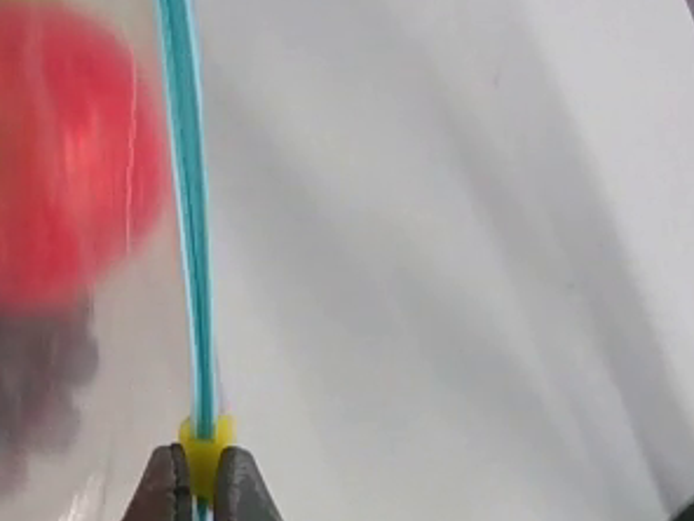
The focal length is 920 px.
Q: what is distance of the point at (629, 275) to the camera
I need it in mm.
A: 645 mm
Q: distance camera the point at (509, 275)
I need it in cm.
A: 56.7 cm
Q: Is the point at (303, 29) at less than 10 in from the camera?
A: no
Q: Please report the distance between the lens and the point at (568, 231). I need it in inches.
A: 24.2 in
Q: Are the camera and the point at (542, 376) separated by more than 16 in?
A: yes
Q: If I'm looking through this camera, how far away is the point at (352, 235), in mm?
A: 494 mm
